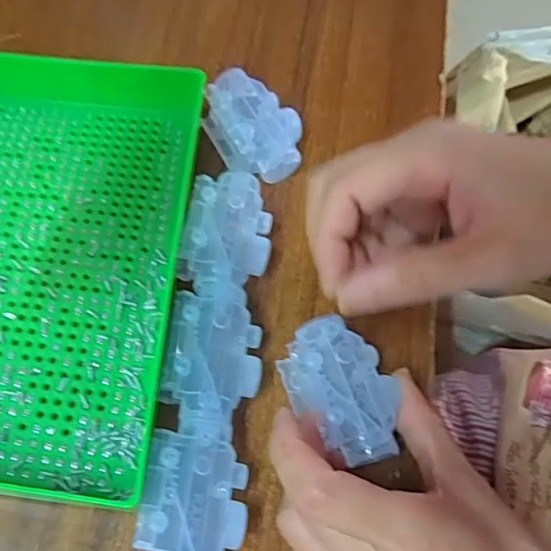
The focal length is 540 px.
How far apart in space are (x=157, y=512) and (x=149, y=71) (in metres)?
0.244

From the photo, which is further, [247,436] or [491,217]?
[247,436]

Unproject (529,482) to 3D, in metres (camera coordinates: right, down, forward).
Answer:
(0.150, 0.128, 0.341)

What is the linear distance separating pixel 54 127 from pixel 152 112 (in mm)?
60

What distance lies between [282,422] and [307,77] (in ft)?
0.853

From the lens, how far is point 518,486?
342 mm

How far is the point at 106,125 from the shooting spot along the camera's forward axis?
0.331m

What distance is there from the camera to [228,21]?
412 millimetres

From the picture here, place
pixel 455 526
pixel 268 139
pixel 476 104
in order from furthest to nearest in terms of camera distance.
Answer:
pixel 476 104
pixel 268 139
pixel 455 526

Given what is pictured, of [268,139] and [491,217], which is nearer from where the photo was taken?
[491,217]

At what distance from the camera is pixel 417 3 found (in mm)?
443

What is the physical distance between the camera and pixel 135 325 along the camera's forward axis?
26.3 cm

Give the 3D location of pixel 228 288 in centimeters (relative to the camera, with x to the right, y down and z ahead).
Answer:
(-2.5, 0.8, 27.0)

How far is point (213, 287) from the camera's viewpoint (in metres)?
0.267

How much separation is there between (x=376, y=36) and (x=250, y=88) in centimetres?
12.4

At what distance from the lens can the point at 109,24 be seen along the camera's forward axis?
0.402 metres

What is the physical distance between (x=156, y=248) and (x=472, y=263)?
0.498 feet

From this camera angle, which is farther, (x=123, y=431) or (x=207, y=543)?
(x=123, y=431)

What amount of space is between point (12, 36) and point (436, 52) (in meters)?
0.289

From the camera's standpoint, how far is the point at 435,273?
230 millimetres

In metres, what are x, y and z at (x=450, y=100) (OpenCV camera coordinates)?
(0.169, -0.171, 0.632)

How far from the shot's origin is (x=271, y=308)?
296mm

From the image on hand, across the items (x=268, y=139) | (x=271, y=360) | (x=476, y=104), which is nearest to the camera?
(x=271, y=360)
